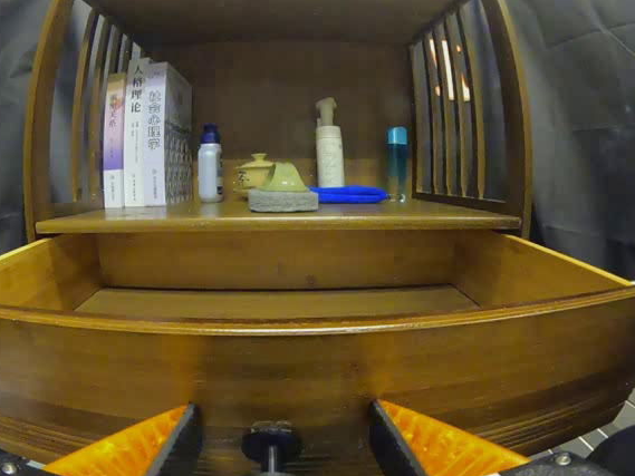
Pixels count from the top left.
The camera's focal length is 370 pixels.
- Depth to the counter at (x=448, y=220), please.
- The counter at (x=448, y=220) has a depth from the camera of 34.8 cm.
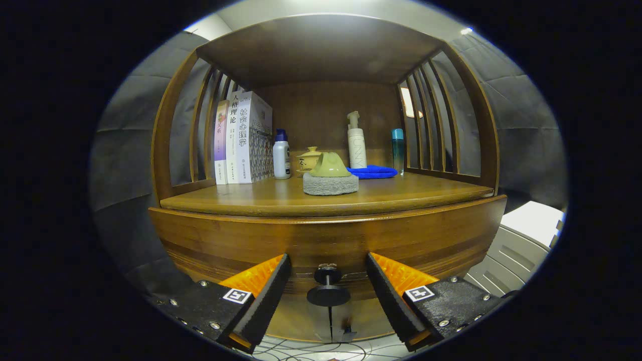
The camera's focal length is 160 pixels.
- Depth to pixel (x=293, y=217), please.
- Pixel (x=293, y=217) has a depth from the camera of 15.3 cm.
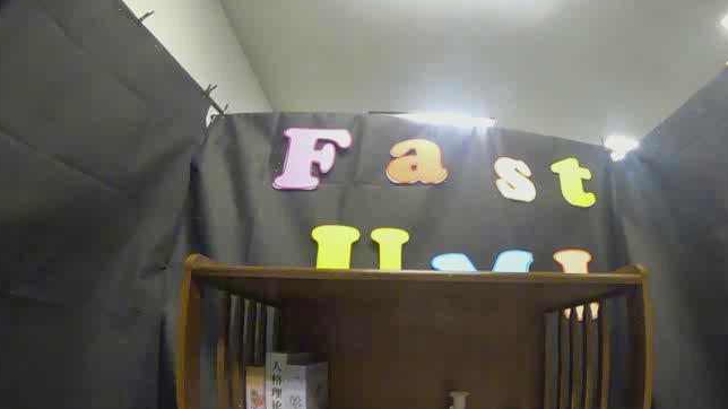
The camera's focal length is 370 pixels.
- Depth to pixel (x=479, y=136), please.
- Pixel (x=479, y=136) has a depth from the camera of 145.3 cm.
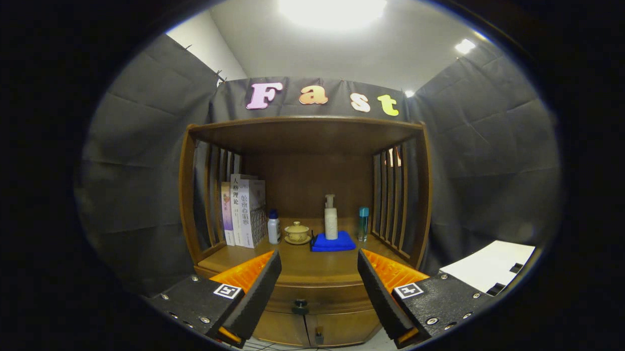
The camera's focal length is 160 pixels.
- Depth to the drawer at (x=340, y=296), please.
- The drawer at (x=340, y=296) has a depth from the camera of 25.0 cm.
